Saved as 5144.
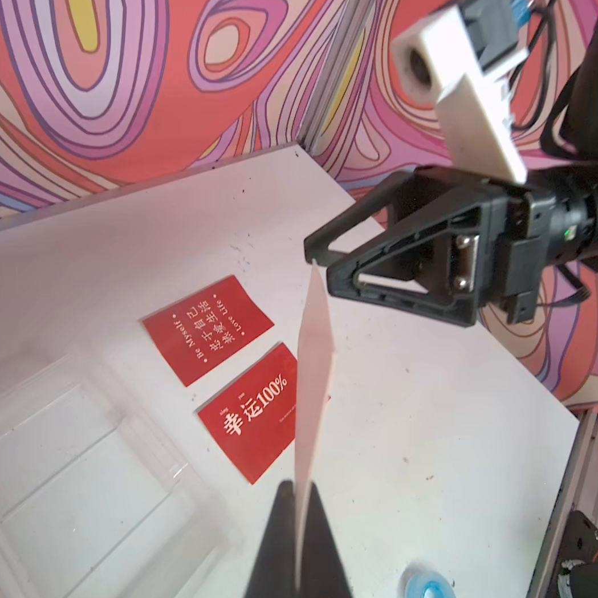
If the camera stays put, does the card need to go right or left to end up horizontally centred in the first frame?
right

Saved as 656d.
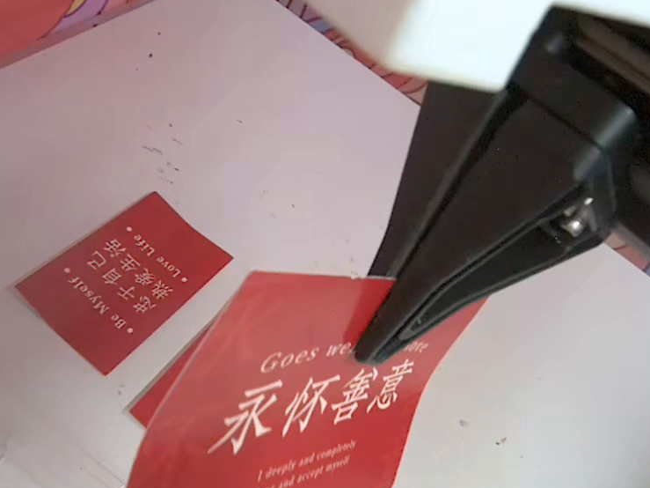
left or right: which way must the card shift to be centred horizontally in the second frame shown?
right

